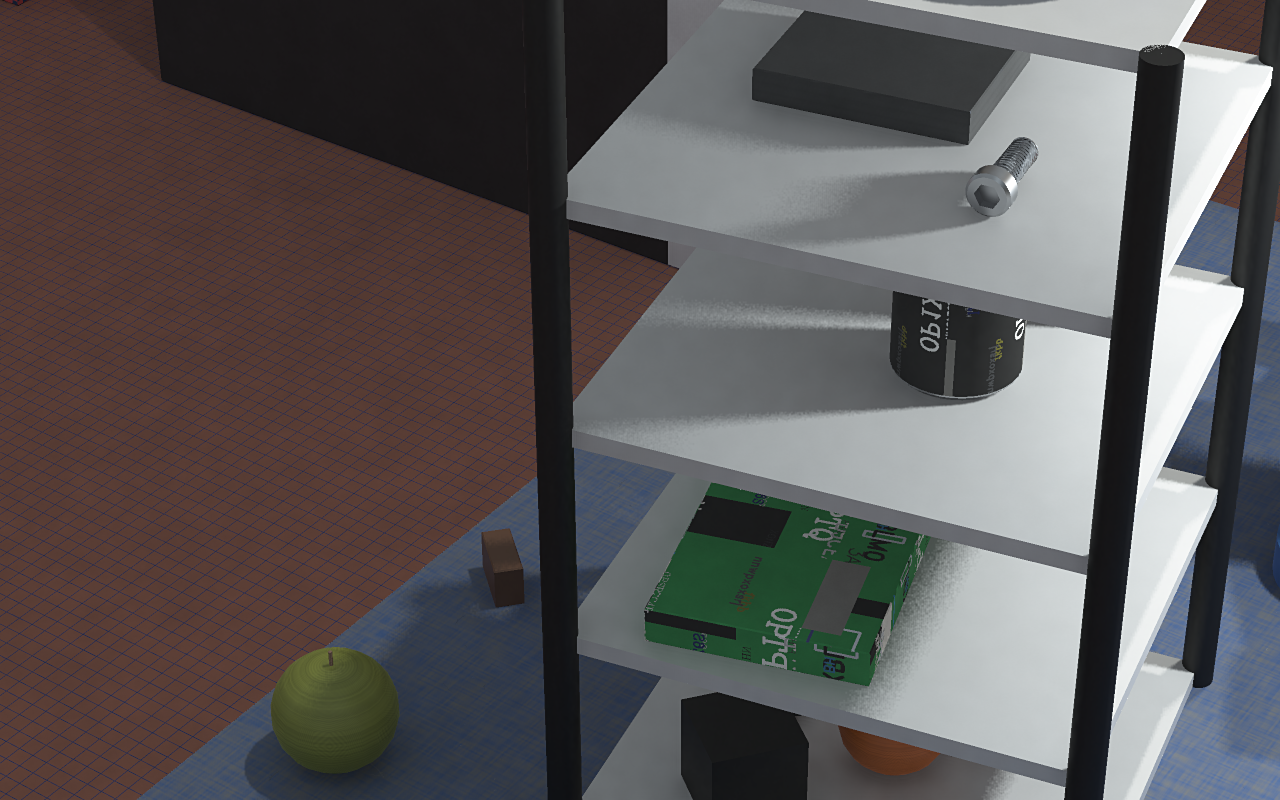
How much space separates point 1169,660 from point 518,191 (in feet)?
5.972

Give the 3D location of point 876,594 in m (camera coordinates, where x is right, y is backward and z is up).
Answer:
(0.134, -1.673, -0.110)

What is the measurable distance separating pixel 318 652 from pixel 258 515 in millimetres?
1308

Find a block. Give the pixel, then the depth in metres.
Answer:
(502, 567), 1.940 metres

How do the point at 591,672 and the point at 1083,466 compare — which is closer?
the point at 1083,466

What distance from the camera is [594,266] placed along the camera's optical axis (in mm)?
3503

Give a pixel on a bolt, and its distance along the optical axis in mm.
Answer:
(1001, 179), 1485 mm

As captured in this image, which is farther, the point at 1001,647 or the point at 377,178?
the point at 377,178

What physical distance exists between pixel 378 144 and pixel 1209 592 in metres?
2.029

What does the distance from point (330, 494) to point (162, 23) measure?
3.156 feet

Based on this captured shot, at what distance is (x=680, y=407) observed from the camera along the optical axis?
63.60 inches

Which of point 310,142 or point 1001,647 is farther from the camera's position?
point 310,142

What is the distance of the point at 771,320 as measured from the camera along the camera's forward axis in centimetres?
168.7

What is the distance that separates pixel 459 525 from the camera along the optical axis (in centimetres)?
308.2

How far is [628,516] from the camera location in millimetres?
2037

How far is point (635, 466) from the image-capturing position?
2.085m

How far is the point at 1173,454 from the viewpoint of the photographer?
2093mm

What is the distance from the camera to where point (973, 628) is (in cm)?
168.5

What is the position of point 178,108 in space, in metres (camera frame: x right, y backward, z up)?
(-0.600, -3.830, 0.379)
